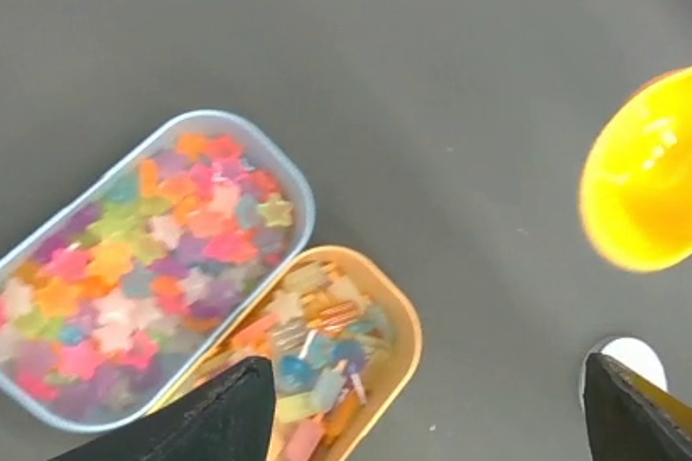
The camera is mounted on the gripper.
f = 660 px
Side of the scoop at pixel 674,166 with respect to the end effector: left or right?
right
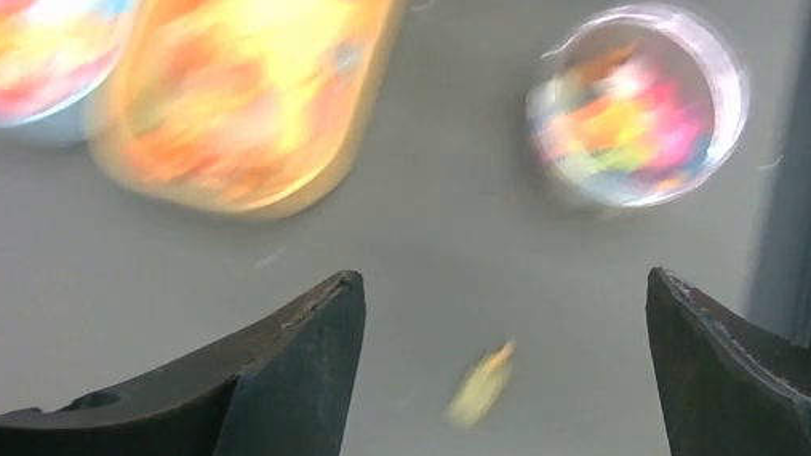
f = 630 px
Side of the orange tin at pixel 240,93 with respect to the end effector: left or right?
left
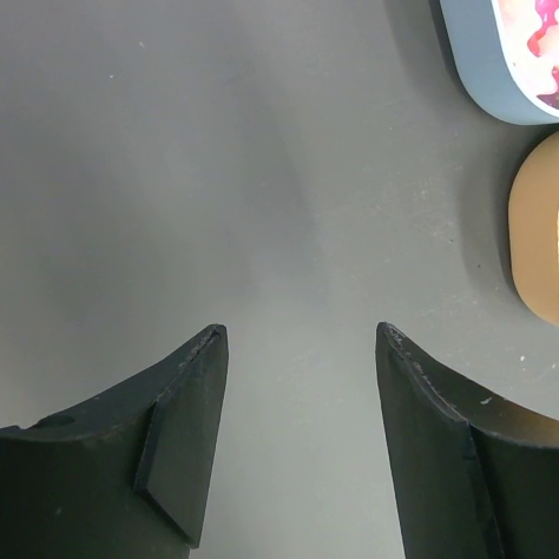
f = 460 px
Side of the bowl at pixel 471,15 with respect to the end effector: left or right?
right
